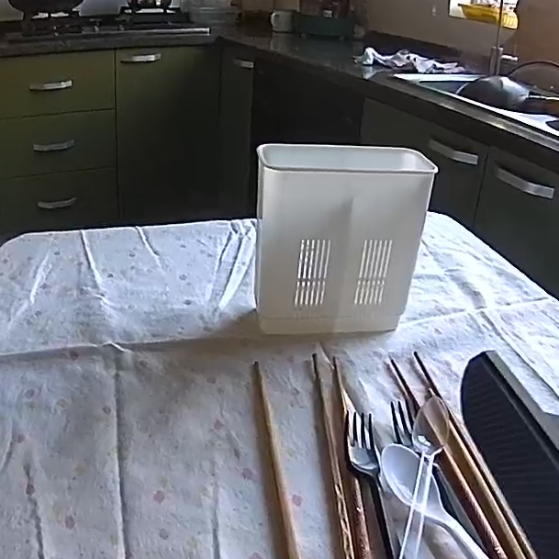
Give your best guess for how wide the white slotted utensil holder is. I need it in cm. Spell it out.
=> Fourteen centimetres.
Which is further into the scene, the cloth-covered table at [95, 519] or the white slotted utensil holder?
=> The white slotted utensil holder.
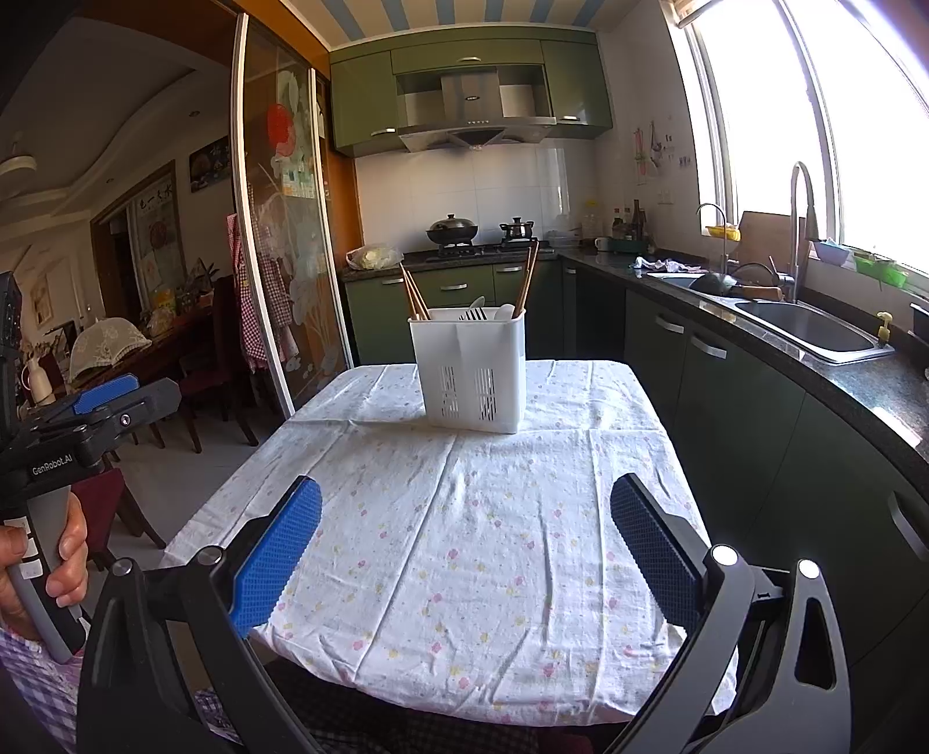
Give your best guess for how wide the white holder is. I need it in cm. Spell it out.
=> Fourteen centimetres.
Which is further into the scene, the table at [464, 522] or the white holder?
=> The white holder.
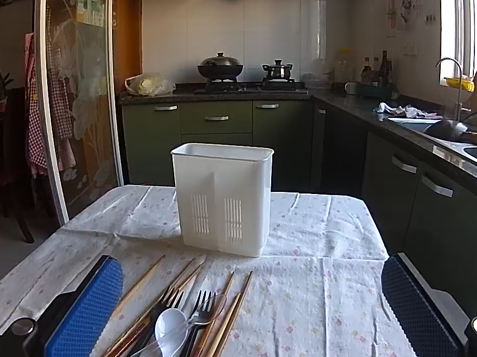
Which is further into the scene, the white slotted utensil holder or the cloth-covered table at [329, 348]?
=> The white slotted utensil holder.
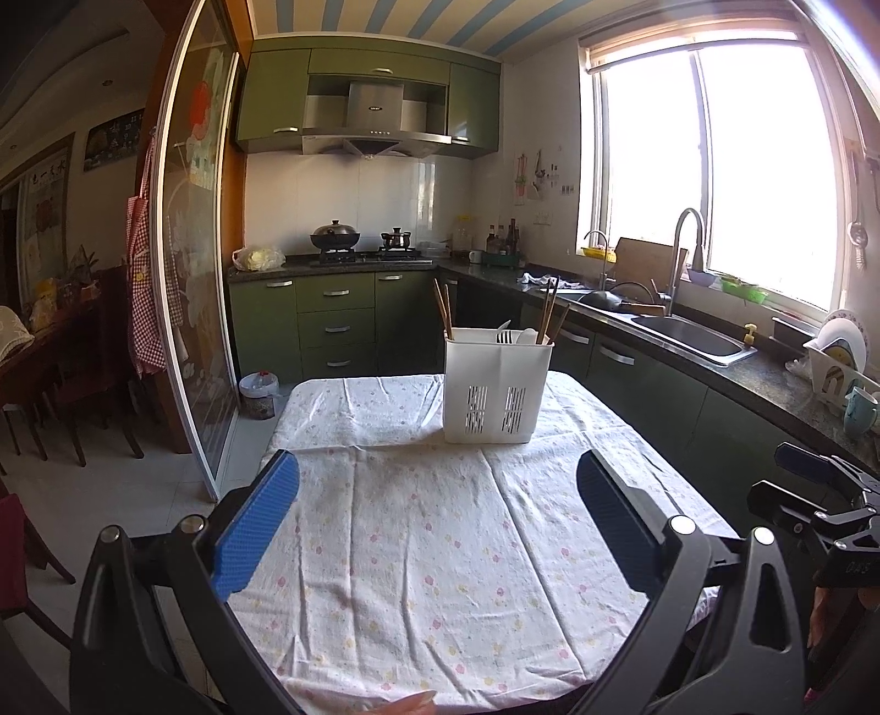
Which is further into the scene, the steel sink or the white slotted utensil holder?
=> The steel sink.
